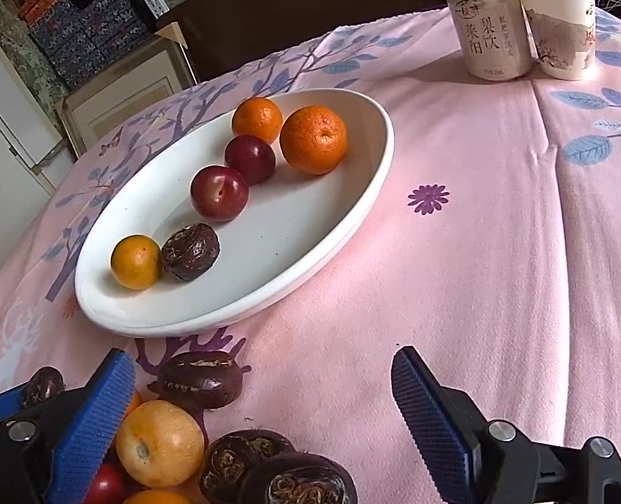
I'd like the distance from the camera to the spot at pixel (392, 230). I'd say 8.5in.
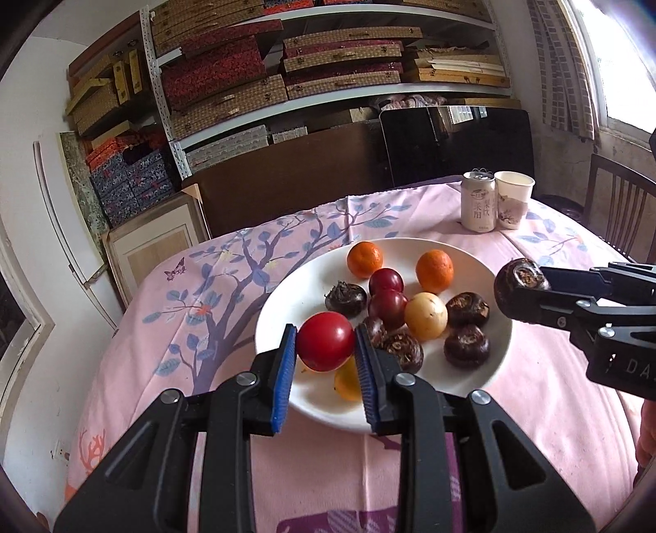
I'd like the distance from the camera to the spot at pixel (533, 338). I'd say 7.2in.
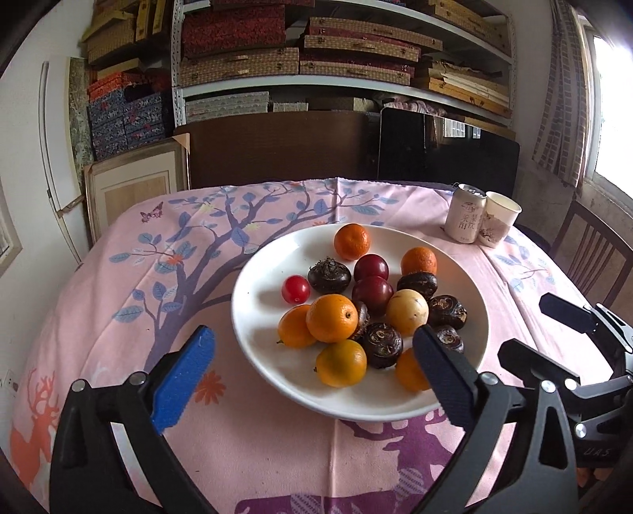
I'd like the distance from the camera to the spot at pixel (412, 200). I'd say 18.9in.
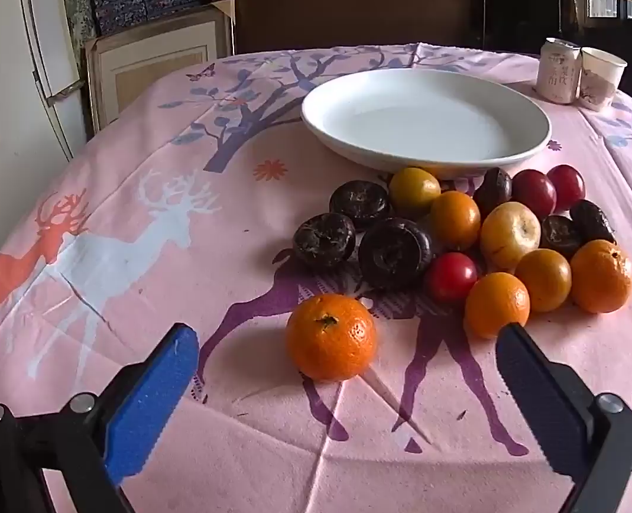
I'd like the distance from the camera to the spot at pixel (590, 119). I'd say 14.0in.
